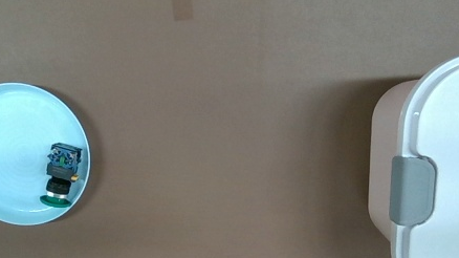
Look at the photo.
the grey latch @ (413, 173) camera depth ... 36 cm
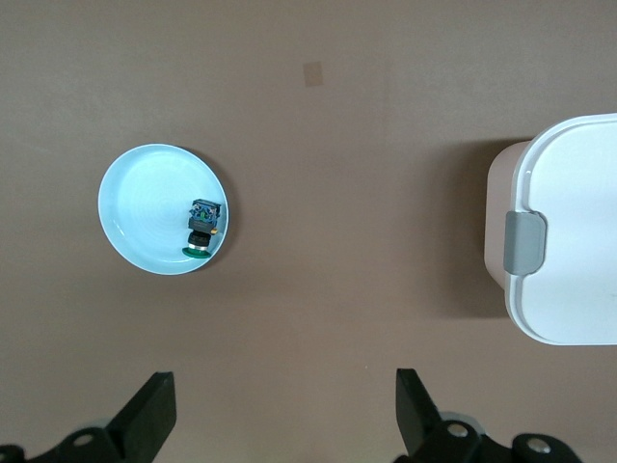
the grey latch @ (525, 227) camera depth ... 36 cm
